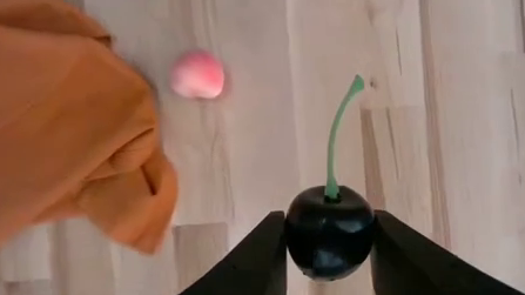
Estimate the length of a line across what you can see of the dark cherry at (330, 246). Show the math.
Actual span ~ 2.1 cm
Edges: (330, 199), (330, 280)
Span in the image = 280 - 199 = 81 px
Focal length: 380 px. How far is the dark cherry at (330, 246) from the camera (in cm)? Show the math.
Distance from the camera = focal length * actual span / span in the image = 380 * 2.1 / 81 = 9.9 cm
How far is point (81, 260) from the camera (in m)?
0.265
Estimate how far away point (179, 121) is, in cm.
25.9
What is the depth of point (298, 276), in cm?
26.5
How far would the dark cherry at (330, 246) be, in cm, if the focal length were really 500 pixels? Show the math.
Distance from the camera = focal length * actual span / span in the image = 500 * 2.1 / 81 = 13.0 cm
